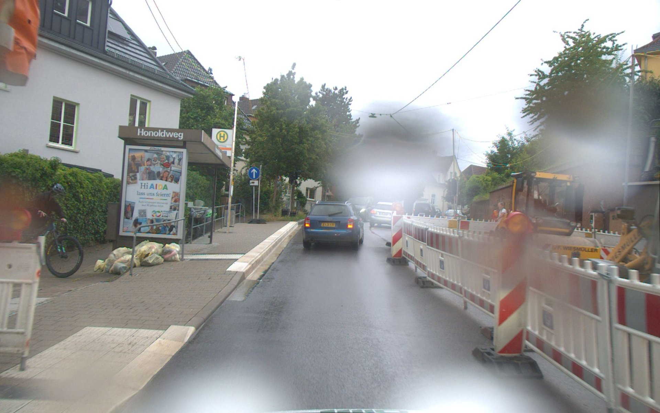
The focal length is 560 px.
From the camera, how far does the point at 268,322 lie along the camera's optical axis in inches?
280

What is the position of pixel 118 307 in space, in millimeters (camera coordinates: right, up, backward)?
(-2878, -1324, -7378)

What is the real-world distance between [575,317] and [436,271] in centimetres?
526

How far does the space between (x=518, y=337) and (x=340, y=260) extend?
28.9ft

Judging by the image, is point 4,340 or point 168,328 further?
point 168,328

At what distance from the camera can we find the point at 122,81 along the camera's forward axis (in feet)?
70.5

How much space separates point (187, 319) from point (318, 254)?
8.86m

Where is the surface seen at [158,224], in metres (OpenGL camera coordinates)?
(-3.78, -0.44, -11.92)

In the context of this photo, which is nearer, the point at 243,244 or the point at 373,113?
the point at 243,244

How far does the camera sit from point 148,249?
11.2m

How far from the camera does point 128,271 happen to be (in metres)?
10.9

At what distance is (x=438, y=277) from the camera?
32.1ft

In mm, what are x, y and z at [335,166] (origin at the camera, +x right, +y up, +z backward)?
(-13, 3149, -50216)

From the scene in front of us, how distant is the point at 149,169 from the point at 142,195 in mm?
563

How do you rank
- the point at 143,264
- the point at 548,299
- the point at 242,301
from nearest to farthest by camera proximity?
the point at 548,299 < the point at 242,301 < the point at 143,264

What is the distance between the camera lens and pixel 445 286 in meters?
9.35

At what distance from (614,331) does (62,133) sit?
63.5 ft

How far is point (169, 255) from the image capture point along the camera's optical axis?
11.6 m

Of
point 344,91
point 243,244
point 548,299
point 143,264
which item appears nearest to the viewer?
point 548,299

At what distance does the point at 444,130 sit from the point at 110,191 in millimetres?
22930

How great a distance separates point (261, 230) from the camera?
21.4m

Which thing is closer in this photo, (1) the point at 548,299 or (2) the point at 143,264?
(1) the point at 548,299

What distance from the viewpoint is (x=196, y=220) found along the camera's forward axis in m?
18.5
